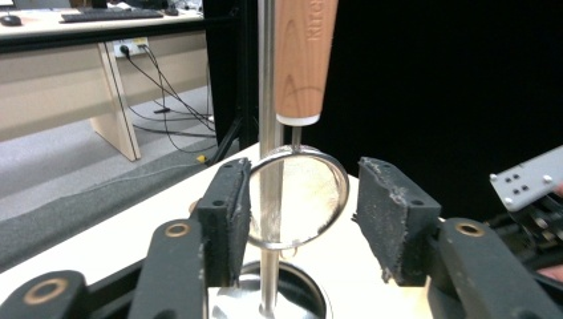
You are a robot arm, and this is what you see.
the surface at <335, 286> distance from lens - 37.1cm
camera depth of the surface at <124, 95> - 151.3cm
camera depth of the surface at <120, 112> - 154.6cm
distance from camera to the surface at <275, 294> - 31.7cm
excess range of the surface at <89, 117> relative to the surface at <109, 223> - 100.4cm
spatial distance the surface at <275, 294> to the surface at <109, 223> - 29.3cm
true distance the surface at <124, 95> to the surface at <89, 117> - 20.1cm
